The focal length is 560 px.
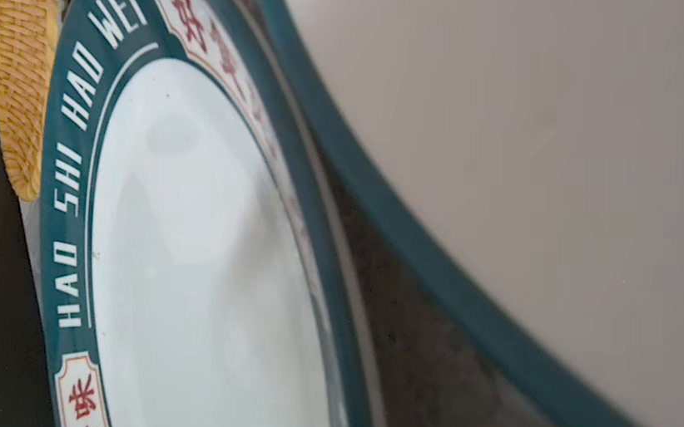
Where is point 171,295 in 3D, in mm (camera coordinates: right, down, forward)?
(-51, 23, 160)

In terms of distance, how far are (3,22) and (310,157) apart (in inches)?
12.38

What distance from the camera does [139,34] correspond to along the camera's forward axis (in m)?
0.135

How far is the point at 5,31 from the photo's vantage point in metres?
0.297

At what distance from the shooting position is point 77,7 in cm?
14.9

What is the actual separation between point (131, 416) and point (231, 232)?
0.316 feet

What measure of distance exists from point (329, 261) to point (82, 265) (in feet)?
0.514

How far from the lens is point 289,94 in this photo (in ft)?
0.258

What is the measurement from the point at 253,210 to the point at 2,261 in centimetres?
20.4

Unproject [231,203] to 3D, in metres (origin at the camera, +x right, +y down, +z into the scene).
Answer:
(-0.027, -0.002, 0.129)

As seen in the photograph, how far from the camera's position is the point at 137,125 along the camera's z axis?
0.154m

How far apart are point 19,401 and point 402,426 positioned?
197 millimetres

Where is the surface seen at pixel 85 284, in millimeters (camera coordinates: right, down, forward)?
(-98, 25, 197)

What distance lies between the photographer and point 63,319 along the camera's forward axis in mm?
205

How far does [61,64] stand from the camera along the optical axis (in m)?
0.164

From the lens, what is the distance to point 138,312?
0.178 metres

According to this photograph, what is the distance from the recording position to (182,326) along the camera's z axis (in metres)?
0.156
